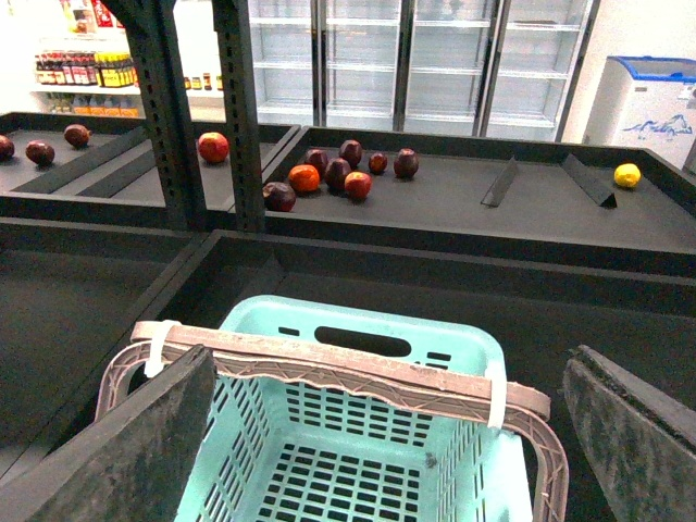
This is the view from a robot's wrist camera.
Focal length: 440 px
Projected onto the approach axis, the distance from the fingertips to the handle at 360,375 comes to 10.8 centimetres.
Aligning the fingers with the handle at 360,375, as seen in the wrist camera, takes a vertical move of 11.1 centimetres down.
